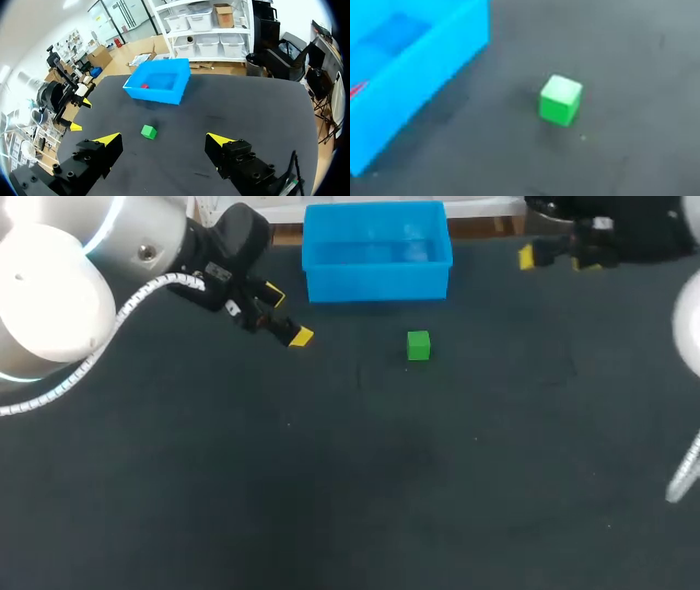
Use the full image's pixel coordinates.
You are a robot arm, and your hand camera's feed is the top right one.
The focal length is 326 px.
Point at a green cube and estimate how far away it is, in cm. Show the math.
Position in the image: (559, 98)
Opposite edges: (550, 122), (567, 79)
Span in the image = √((567 - 550)² + (122 - 79)²) = 46 px
Physical span ≈ 4.2 cm
Distance from the camera = focal length · physical span / span in the image = 326 · 4.2 / 46 = 29.8 cm
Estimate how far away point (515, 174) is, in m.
0.264
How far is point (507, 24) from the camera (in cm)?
40.8
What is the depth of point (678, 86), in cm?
35.2
